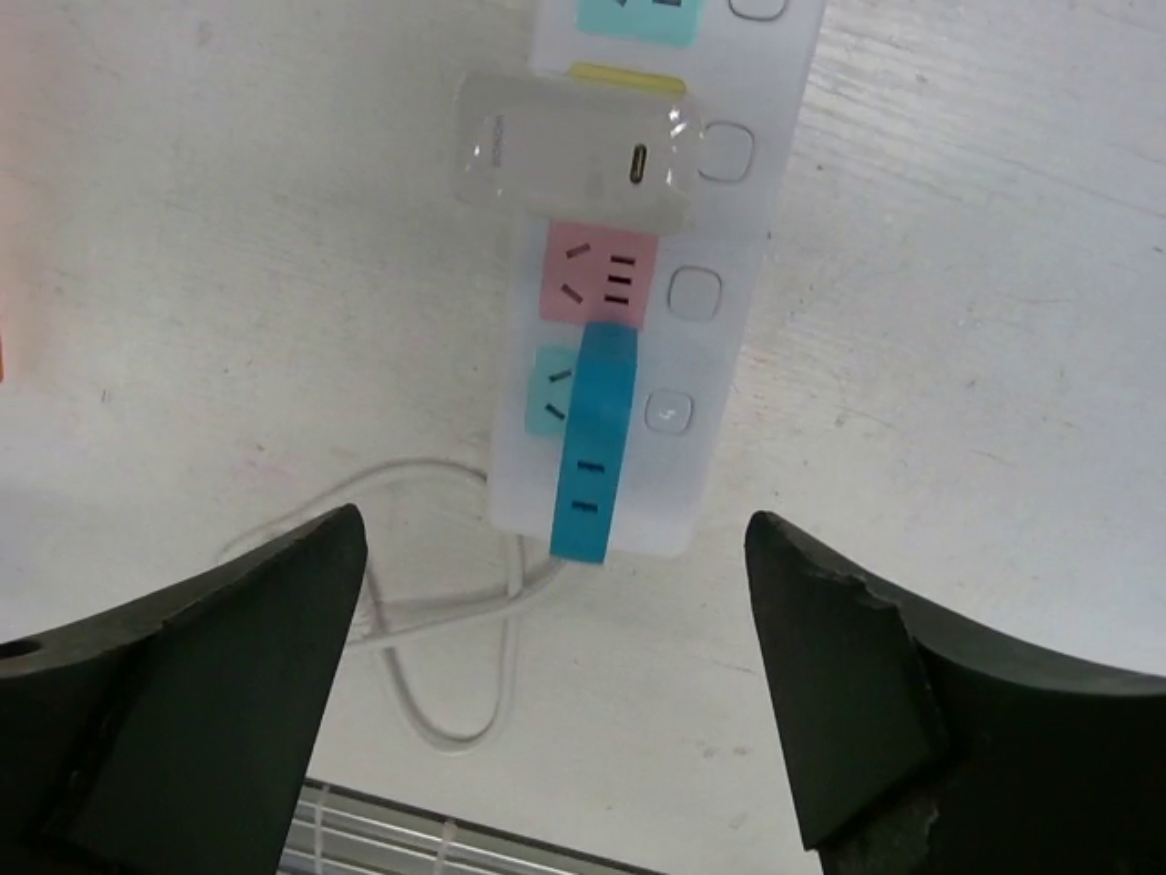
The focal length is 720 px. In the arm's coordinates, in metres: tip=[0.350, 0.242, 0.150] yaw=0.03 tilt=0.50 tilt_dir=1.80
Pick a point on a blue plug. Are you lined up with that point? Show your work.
Blue plug: pixel (593, 438)
Spot straight below the gripper: (578, 446)
Gap right in the image ≈ 0.004 m
Gap up in the image ≈ 0.002 m
Image right, in the arm's axes = (cos(yaw), sin(yaw)) = (cos(0.03), sin(0.03)) = (1.000, 0.030)
Image up, in the arm's axes = (-sin(yaw), cos(yaw)) = (-0.030, 1.000)
Move = gap right × image right + gap up × image up = 0.004 × (1.000, 0.030) + 0.002 × (-0.030, 1.000) = (0.004, 0.002) m
Goal = tip + move = (0.350, 0.242) + (0.004, 0.002) = (0.354, 0.244) m
Length of the move = √(0.004² + 0.002²) = 0.004 m
Lined up (within 0.02 m)? 0.004 < 0.02, so yes
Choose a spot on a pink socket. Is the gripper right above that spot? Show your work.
Pink socket: pixel (593, 277)
Spot straight below the gripper: (578, 446)
Gap right in the image ≈ -0.002 m
Gap up in the image ≈ 0.035 m
Image right, in the arm's axes = (cos(yaw), sin(yaw)) = (cos(0.03), sin(0.03)) = (1.000, 0.030)
Image up, in the arm's axes = (-sin(yaw), cos(yaw)) = (-0.030, 1.000)
Move = gap right × image right + gap up × image up = -0.002 × (1.000, 0.030) + 0.035 × (-0.030, 1.000) = (-0.003, 0.035) m
Goal = tip + move = (0.350, 0.242) + (-0.003, 0.035) = (0.347, 0.277) m
Length of the move = √((-0.003)² + 0.035²) = 0.035 m
Lined up (within 0.02 m)? 0.035 ≥ 0.02, so no
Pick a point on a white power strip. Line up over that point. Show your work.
White power strip: pixel (738, 219)
Spot straight below the gripper: (578, 446)
Gap right in the image ≈ 0.042 m
Gap up in the image ≈ 0.053 m
Image right, in the arm's axes = (cos(yaw), sin(yaw)) = (cos(0.03), sin(0.03)) = (1.000, 0.030)
Image up, in the arm's axes = (-sin(yaw), cos(yaw)) = (-0.030, 1.000)
Move = gap right × image right + gap up × image up = 0.042 × (1.000, 0.030) + 0.053 × (-0.030, 1.000) = (0.040, 0.054) m
Goal = tip + move = (0.350, 0.242) + (0.040, 0.054) = (0.390, 0.296) m
Length of the move = √(0.040² + 0.054²) = 0.067 m
Lined up before the move (within 0.02 m)? 0.067 ≥ 0.02, so no
